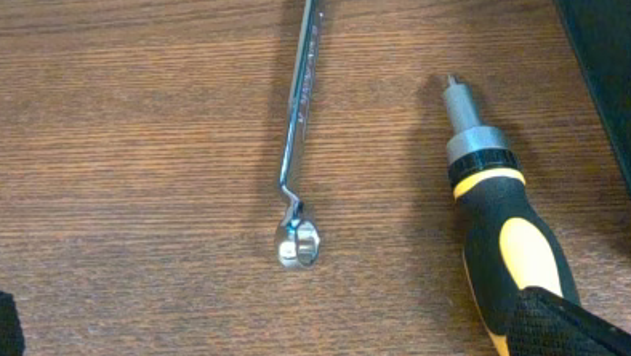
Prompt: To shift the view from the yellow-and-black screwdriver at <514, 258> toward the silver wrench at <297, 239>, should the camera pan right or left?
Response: left

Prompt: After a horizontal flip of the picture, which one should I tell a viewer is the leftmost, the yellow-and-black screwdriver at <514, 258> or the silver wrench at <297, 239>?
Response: the yellow-and-black screwdriver

